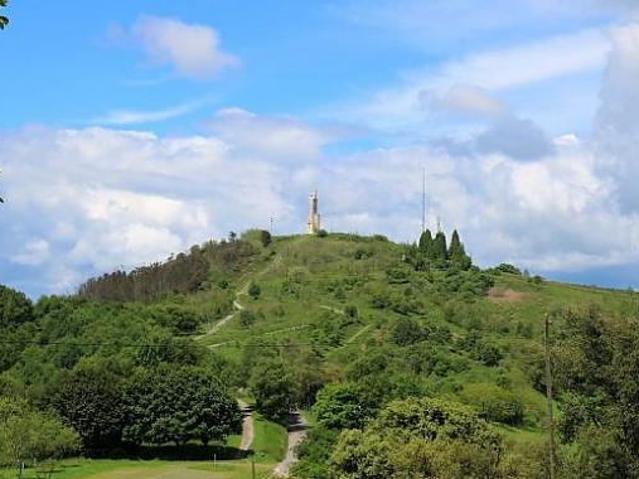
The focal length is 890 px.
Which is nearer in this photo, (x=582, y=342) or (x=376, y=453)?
(x=582, y=342)

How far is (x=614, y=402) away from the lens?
136ft

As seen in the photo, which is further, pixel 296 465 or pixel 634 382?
pixel 296 465

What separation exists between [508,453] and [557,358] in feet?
25.2

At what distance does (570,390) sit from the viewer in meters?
44.0

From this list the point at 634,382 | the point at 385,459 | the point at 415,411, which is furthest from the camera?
the point at 415,411

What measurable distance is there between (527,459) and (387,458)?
11.5 metres

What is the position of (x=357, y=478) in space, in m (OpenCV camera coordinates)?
(2.24, 14.17, 52.67)

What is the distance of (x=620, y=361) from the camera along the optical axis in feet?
132

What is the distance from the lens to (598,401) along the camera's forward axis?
42076 mm

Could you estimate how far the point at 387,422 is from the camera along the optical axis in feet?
198

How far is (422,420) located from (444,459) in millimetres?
16049

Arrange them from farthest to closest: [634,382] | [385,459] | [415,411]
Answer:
[415,411]
[385,459]
[634,382]

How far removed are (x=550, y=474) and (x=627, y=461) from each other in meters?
3.27

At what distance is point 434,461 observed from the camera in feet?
147

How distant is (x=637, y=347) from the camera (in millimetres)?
39766

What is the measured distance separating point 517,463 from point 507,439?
18.6 meters

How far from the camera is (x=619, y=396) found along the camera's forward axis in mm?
40624

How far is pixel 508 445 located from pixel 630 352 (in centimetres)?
1597

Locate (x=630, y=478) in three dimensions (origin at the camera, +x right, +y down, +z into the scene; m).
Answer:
(13.23, 10.16, 38.17)

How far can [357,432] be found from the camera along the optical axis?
56.5m

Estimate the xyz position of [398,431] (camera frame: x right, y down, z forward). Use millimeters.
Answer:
(5207, 12634, 58436)

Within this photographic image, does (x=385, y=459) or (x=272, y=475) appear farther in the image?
(x=272, y=475)
